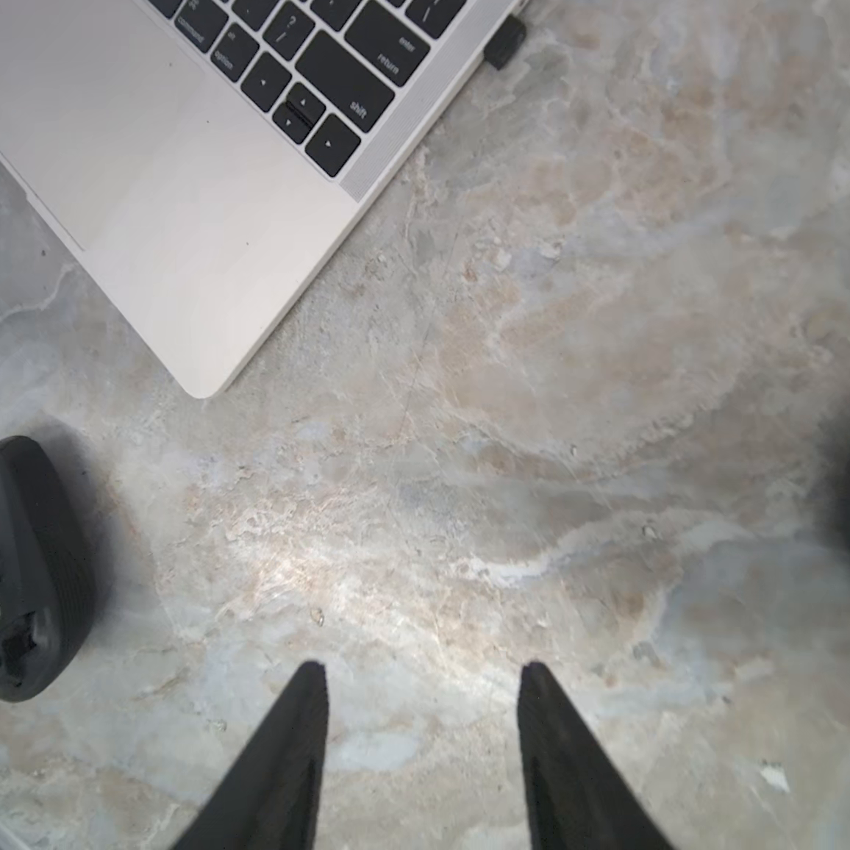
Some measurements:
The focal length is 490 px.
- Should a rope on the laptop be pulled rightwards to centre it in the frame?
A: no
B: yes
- B
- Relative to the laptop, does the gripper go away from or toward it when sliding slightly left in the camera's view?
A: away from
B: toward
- B
